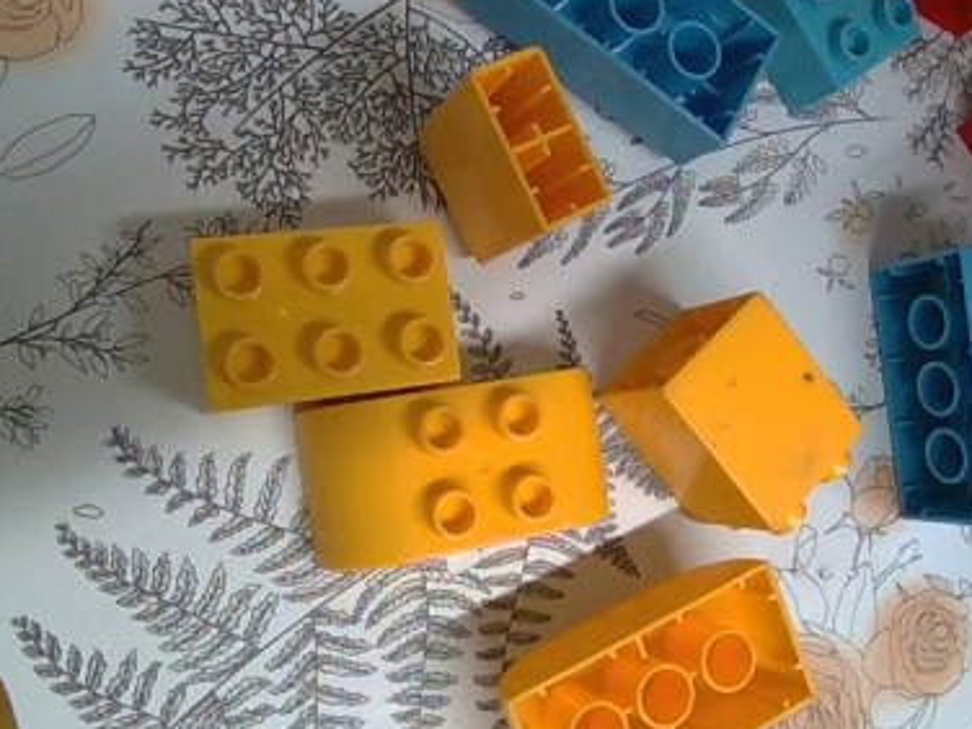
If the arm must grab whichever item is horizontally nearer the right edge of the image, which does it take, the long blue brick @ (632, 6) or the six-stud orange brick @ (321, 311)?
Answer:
the long blue brick
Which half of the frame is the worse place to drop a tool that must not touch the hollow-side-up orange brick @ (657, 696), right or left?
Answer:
right
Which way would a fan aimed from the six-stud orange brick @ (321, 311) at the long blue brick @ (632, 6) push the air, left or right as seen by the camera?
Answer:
right
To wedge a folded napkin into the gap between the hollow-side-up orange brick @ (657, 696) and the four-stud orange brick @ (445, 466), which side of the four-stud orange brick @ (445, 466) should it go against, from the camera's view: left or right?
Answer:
right
